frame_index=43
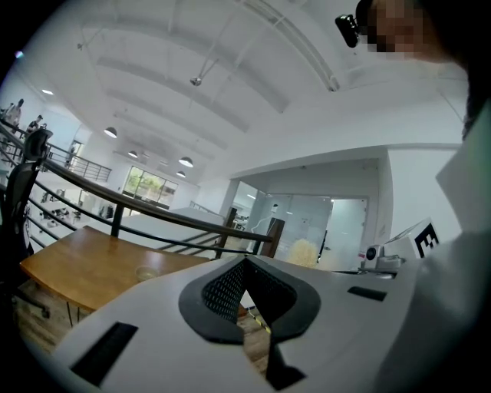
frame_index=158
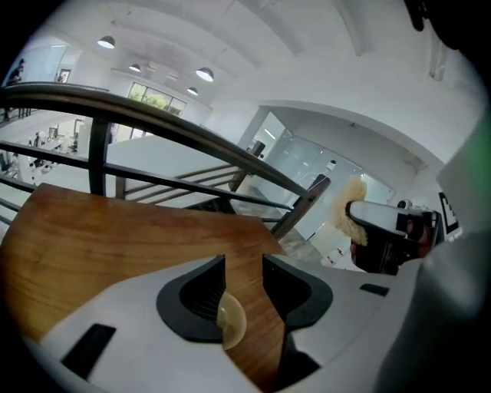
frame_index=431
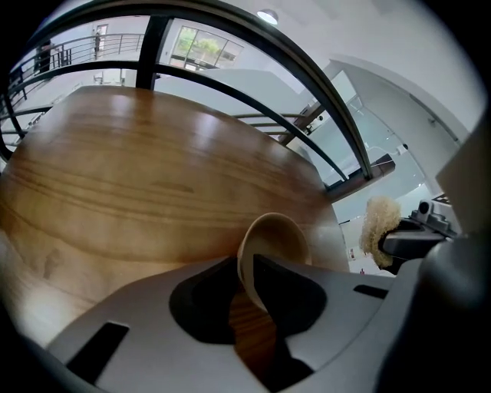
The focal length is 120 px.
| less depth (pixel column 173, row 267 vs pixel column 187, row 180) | pixel column 173, row 267 |
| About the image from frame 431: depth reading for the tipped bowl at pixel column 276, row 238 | 0.15 m |
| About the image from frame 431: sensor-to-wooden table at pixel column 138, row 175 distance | 0.12 m |
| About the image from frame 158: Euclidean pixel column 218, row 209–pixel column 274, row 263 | 2.20 m |
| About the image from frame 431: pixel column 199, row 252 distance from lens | 0.12 m |
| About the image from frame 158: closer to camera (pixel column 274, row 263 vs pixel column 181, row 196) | pixel column 274, row 263 |
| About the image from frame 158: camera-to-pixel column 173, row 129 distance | 0.30 m |
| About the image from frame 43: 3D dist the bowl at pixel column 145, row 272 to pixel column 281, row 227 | 1.52 m |
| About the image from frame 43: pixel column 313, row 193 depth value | 3.04 m |
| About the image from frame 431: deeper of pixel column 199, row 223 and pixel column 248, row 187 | pixel column 248, row 187 |
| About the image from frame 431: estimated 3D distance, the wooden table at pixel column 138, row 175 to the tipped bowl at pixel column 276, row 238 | 0.20 m |
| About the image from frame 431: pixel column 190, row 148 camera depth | 0.18 m |
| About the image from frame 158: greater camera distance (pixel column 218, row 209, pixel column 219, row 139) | pixel column 218, row 209 |
